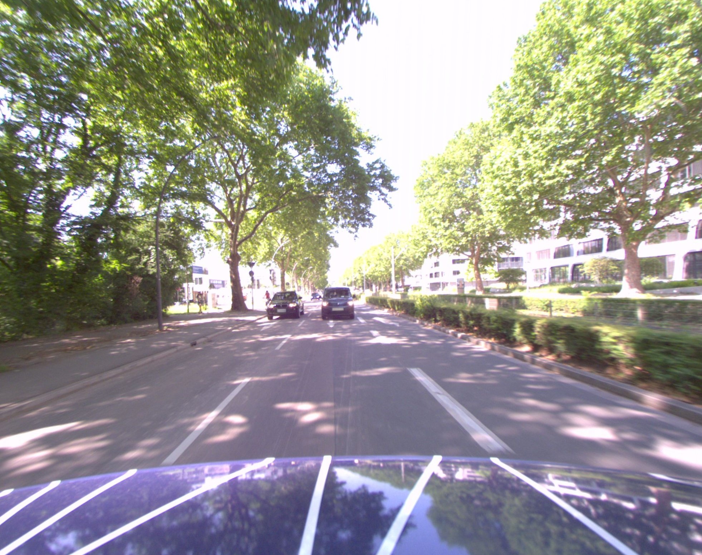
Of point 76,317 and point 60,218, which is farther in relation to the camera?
point 76,317

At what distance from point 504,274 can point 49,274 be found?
5551 centimetres

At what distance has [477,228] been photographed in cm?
4866

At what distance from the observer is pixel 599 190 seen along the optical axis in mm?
29114

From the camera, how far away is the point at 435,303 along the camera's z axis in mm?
14635

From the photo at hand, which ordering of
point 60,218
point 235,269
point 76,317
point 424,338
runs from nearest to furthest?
1. point 424,338
2. point 60,218
3. point 76,317
4. point 235,269

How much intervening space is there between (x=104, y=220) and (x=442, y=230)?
41.7 metres

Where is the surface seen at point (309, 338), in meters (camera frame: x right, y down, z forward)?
(-1.53, 2.18, 11.42)

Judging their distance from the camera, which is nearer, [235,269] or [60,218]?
[60,218]

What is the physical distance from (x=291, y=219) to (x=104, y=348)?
53.9ft

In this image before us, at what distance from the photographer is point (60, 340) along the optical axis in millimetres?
11374

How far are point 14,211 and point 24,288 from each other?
264cm

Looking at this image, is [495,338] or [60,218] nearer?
[495,338]

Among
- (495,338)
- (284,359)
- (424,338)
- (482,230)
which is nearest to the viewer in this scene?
(284,359)

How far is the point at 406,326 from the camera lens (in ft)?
46.8

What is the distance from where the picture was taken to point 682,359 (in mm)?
4545

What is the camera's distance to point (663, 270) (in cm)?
3594

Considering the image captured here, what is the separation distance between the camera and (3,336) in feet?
32.4

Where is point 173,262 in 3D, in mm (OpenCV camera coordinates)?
(-10839, -912, 19119)

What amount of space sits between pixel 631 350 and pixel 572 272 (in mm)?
63031

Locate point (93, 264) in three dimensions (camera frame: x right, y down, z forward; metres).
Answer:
(-11.64, -0.56, 13.87)

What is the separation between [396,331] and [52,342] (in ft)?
41.1

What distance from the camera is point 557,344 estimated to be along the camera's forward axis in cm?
680
